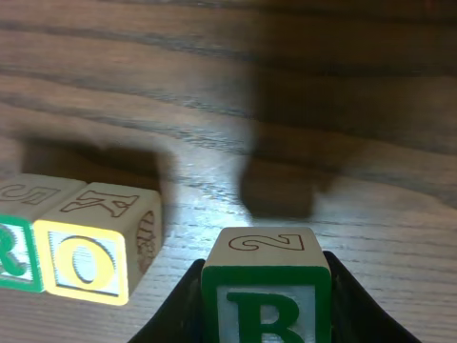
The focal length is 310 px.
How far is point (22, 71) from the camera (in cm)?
11.0
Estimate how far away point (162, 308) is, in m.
0.07
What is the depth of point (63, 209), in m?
0.10
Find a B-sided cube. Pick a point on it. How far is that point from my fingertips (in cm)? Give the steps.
Where the fingertips would meet: at (255, 283), depth ~ 9.5 cm
B-sided cube: at (266, 272), depth ~ 7.6 cm
Ahead = object depth - fingertip depth = 7.6 - 9.5 = -1.9 cm
Right of the fingertips ~ 0.3 cm
Down from the fingertips ~ -0.9 cm
Straight-line distance = sqrt(ahead**2 + right**2 + down**2) = sqrt((-1.9)**2 + 0.3**2 + (-0.9)**2) = 2.1 cm
